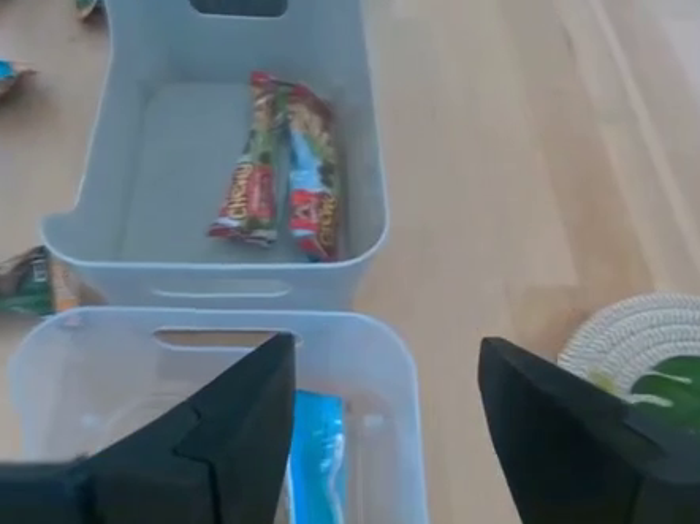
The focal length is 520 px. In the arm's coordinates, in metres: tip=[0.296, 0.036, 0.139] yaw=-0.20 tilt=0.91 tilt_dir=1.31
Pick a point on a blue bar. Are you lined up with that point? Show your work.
Blue bar: pixel (315, 474)
Where the gripper would land if lowered vertically: (344, 485)
Offset right in the picture ≈ -0.012 m
Offset up in the picture ≈ 0.004 m
Picture right, in the arm's axes = (cos(yaw), sin(yaw)) = (cos(-0.20), sin(-0.20)) = (0.980, -0.199)
Picture up, in the arm's axes = (-sin(yaw), cos(yaw)) = (0.199, 0.980)
Move = offset right × picture right + offset up × picture up = -0.012 × (0.980, -0.199) + 0.004 × (0.199, 0.980) = (-0.011, 0.006) m
Target = tip + move = (0.296, 0.036) + (-0.011, 0.006) = (0.285, 0.042) m
Length of the move = √((-0.011)² + 0.006²) = 0.013 m
Lined up (within 0.02 m)? 0.013 < 0.02, so yes
